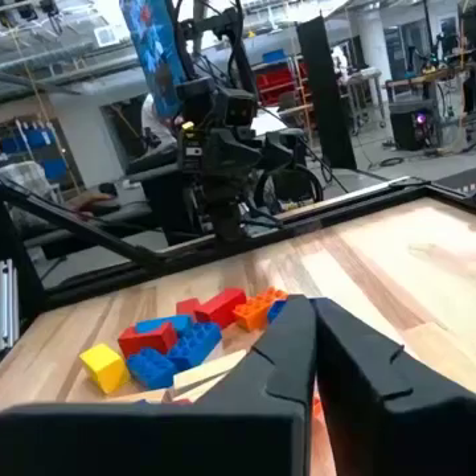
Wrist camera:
1. After turning the image a quarter turn clockwise, would the red block at <216, 310> sit above or below the yellow block at <103, 362>?
below
2. From the camera's view, the space between the red block at <216, 310> and the yellow block at <103, 362> lies on which side of the yellow block at <103, 362>, left or right?
right
